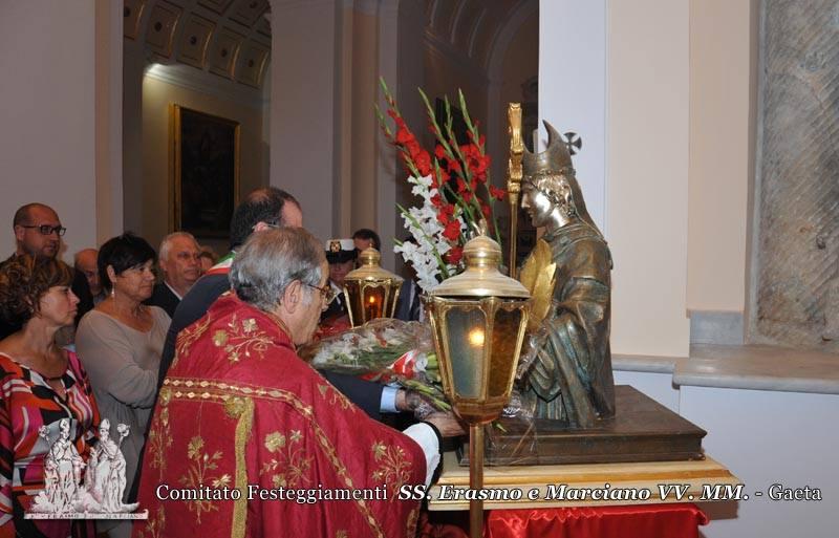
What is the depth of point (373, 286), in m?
3.369
